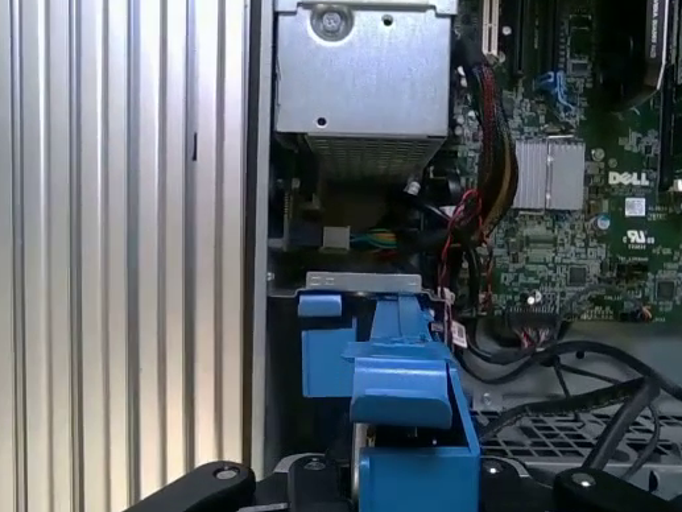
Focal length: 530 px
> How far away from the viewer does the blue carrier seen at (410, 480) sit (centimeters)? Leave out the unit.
9.7
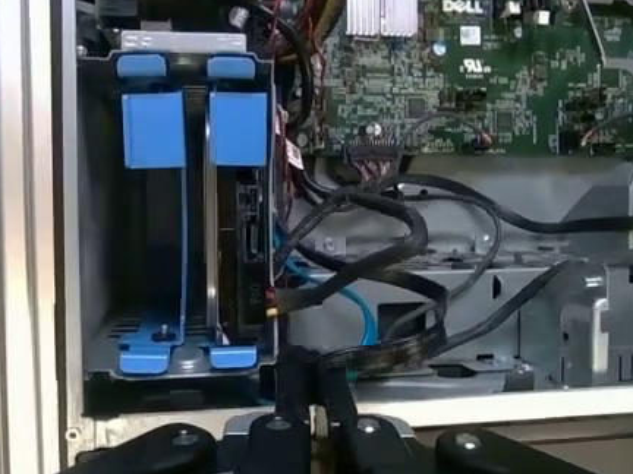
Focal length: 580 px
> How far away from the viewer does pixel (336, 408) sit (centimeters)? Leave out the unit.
12.2
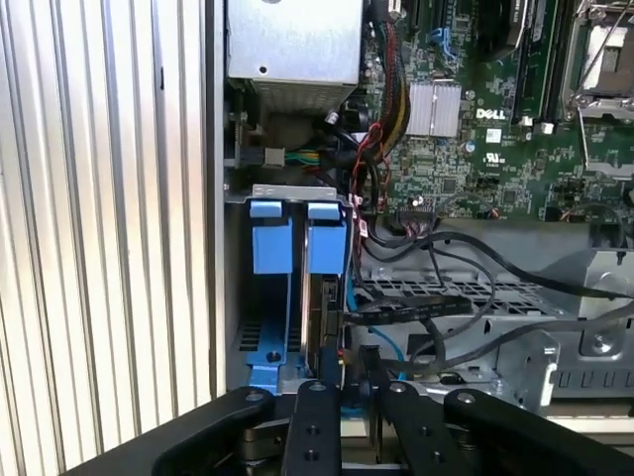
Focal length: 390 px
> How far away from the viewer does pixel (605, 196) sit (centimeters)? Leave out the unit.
36.3
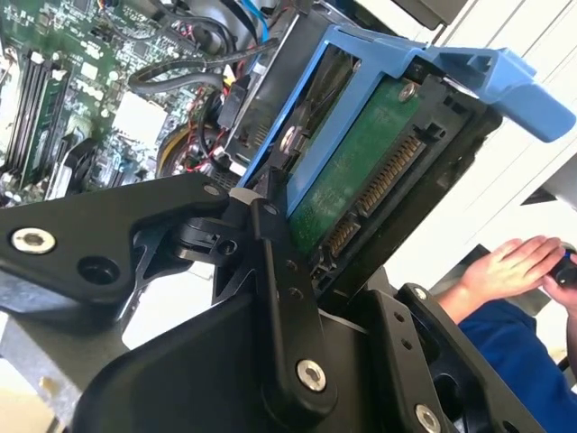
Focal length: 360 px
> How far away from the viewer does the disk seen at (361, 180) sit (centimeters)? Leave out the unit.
10.3
